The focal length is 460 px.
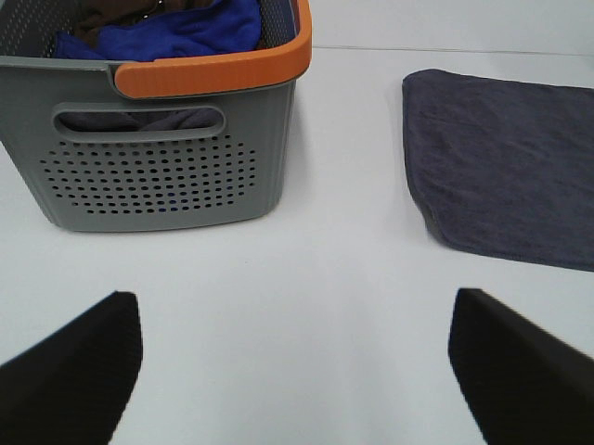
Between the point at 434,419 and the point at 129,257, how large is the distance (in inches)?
11.64

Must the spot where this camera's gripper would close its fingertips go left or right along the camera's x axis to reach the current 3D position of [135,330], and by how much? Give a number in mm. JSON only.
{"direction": "left", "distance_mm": 40}

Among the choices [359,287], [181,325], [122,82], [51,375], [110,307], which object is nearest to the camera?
[51,375]

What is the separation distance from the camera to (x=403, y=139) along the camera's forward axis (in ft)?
1.902

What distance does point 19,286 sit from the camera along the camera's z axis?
40.1cm

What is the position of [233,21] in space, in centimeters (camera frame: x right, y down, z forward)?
(-7.7, -22.6, 57.6)

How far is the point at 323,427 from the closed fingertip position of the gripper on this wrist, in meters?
0.261

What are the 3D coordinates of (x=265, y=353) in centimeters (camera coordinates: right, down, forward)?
(-2.4, 12.4, 37.7)

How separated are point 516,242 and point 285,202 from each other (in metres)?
0.244

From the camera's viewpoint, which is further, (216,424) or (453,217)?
(453,217)

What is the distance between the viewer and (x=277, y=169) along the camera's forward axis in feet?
1.407

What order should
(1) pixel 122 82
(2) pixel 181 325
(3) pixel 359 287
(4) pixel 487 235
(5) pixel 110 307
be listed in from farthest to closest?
1. (4) pixel 487 235
2. (3) pixel 359 287
3. (2) pixel 181 325
4. (1) pixel 122 82
5. (5) pixel 110 307

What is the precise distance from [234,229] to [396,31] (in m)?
0.496

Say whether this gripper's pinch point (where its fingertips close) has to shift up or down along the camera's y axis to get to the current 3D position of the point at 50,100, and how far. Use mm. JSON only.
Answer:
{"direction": "up", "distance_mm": 101}

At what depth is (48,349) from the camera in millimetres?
87

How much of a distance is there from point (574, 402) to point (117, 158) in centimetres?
35.0

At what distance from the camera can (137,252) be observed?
0.434 m

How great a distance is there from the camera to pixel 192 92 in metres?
0.316

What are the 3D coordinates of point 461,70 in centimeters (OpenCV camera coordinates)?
(25.3, -20.1, 70.3)

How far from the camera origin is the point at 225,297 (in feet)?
1.344

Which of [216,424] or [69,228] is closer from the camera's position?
[216,424]

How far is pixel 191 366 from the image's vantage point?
36.6 cm

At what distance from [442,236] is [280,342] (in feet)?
0.667

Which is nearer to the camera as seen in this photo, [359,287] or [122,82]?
[122,82]

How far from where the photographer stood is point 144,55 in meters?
0.552

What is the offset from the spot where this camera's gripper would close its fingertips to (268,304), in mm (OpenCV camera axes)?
(-24, 59, 287)

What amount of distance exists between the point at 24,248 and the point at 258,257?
0.705 ft
